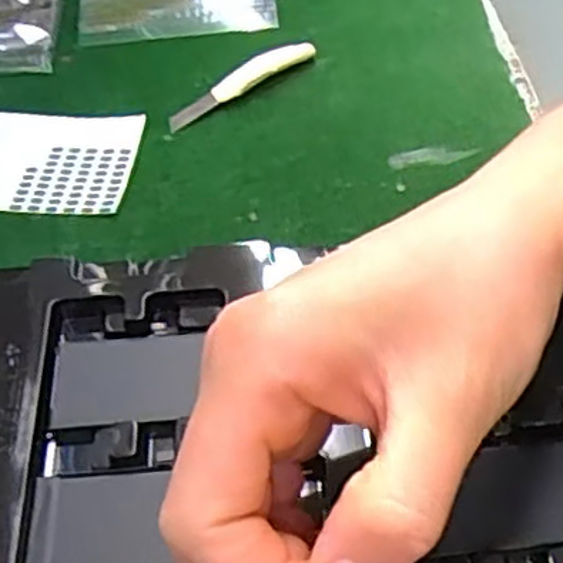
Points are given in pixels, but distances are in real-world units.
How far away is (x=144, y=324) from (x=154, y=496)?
0.067m

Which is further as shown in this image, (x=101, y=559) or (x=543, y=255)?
(x=101, y=559)

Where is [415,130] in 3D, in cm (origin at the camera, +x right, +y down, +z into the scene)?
(6.5, -7.3, 42.2)

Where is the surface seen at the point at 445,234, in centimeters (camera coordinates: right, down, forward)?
(3.9, -1.1, 20.6)

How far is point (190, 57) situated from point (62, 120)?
76 mm

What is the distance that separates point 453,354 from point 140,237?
0.734 ft

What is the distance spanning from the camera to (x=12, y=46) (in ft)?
1.539

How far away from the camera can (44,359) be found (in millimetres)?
309

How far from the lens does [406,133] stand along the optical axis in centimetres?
42.1

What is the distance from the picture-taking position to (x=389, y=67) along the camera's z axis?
45.4 centimetres

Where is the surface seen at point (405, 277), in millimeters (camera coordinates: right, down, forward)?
(28, -1, 193)

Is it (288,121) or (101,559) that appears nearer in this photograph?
(101,559)

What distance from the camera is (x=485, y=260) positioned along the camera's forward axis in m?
0.200

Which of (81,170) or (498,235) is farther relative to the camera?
(81,170)

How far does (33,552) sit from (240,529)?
4.47 inches

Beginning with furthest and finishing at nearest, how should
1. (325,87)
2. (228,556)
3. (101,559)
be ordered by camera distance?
(325,87), (101,559), (228,556)

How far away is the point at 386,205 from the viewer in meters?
0.392

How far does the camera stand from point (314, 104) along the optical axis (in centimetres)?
43.7

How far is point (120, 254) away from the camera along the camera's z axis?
0.382 meters

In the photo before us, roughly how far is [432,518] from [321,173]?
25.1 cm

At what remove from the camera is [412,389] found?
0.186 m

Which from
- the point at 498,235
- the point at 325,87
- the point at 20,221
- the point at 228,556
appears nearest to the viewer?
the point at 228,556

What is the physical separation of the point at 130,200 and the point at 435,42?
0.187 metres
